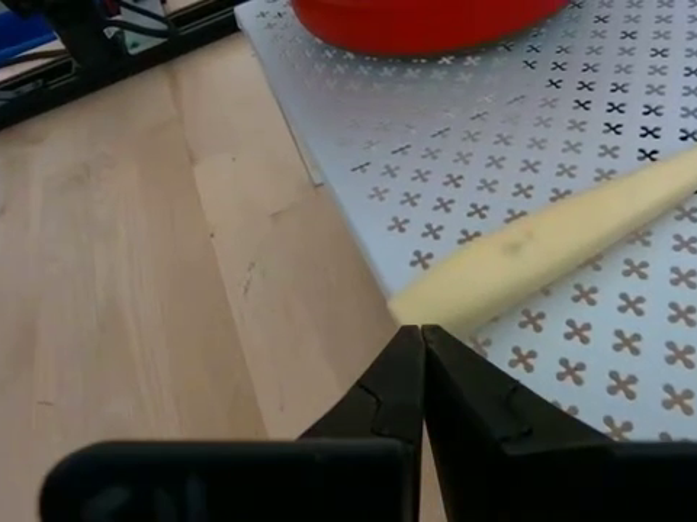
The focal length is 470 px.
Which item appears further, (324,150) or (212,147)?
(212,147)

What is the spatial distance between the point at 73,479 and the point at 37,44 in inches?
95.08

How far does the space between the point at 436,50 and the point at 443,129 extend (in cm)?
3.7

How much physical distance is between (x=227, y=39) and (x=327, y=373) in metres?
0.442

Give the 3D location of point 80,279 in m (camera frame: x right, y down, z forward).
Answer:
(-0.206, 0.014, 0.369)

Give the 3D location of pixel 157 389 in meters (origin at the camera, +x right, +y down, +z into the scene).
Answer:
(-0.118, 0.080, 0.294)

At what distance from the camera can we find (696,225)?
12.2cm

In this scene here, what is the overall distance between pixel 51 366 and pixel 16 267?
0.119 m

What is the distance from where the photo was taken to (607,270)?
4.73 inches

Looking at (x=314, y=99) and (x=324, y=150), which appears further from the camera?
(x=314, y=99)

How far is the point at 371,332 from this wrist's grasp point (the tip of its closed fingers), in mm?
175

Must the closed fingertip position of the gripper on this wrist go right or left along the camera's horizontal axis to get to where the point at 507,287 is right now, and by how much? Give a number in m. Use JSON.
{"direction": "right", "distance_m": 0.023}

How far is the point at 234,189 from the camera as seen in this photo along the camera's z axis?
1.276 ft

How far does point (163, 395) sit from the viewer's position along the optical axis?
0.954ft

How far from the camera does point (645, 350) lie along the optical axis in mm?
106

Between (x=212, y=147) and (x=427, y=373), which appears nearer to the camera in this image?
(x=427, y=373)

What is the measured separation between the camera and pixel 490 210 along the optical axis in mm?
141

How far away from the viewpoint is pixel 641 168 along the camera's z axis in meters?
0.137

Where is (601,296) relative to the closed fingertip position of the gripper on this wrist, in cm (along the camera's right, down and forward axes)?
(4.9, -1.0, 0.8)

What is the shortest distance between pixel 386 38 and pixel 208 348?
0.215 meters

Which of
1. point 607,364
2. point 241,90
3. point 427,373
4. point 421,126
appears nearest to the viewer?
point 427,373

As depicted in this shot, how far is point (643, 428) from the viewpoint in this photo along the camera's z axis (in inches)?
3.80

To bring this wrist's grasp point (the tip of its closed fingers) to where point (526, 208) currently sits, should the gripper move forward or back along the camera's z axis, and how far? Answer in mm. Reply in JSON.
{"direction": "forward", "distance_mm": 30}

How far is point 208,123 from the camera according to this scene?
45.5 cm

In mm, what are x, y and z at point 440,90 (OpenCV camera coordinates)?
(36, -67, 181)

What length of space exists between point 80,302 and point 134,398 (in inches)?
4.09

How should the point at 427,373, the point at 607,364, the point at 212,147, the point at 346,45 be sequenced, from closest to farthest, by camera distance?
the point at 427,373 → the point at 607,364 → the point at 346,45 → the point at 212,147
